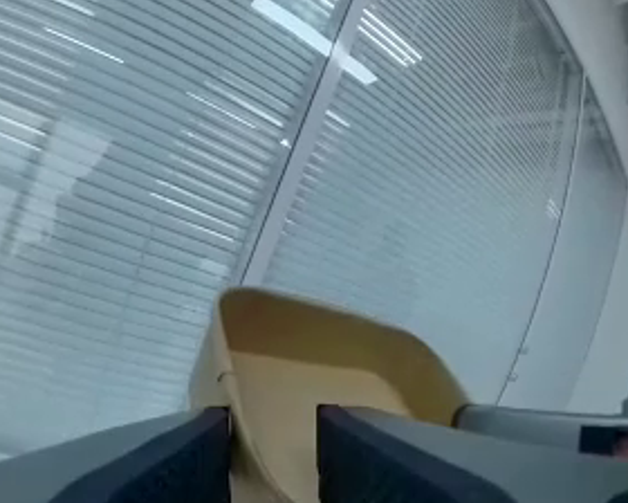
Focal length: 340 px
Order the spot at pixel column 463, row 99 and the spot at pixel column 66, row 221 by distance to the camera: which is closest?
the spot at pixel column 66, row 221
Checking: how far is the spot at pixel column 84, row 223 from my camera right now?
16.6 inches
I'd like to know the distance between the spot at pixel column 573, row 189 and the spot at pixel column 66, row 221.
64.5 inches
